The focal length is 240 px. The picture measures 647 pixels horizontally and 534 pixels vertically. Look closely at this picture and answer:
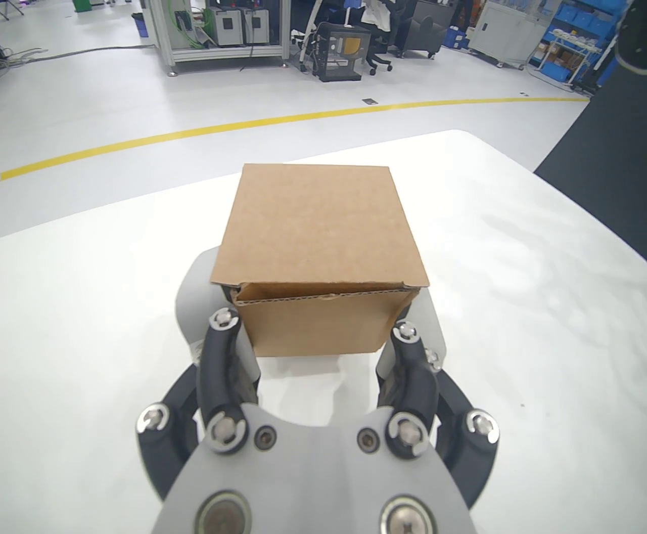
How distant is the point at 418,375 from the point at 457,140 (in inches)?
19.02

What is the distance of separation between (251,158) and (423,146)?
129.1cm

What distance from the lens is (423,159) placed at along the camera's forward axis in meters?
0.365

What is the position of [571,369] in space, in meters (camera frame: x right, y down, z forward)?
(0.216, 0.084, 0.186)

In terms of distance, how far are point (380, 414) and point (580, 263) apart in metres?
0.363

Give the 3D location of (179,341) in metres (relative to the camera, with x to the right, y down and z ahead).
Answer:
(-0.099, 0.051, 0.173)

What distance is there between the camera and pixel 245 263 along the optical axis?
0.090 meters

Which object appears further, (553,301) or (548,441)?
(553,301)

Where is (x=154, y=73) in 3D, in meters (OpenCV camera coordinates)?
(-1.515, -1.861, 2.126)

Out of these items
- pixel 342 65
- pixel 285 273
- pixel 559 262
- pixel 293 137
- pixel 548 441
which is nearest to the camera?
pixel 285 273

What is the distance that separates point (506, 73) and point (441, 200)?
590.7 cm

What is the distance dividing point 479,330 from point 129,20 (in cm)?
617.9

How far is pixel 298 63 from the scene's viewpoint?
2.556m

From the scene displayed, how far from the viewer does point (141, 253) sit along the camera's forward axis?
21.5 cm

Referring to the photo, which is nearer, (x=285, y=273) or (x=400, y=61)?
(x=285, y=273)

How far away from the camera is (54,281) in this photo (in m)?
0.190

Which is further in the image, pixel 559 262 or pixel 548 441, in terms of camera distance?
pixel 559 262

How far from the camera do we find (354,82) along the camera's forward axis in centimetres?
246.3

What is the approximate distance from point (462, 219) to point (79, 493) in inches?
15.76

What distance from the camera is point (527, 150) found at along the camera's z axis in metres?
2.036

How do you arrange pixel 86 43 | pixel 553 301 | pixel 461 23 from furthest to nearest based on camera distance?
pixel 461 23 > pixel 86 43 > pixel 553 301

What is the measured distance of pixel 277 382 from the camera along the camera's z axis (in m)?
0.163

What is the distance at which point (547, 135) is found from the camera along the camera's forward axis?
7.766 feet
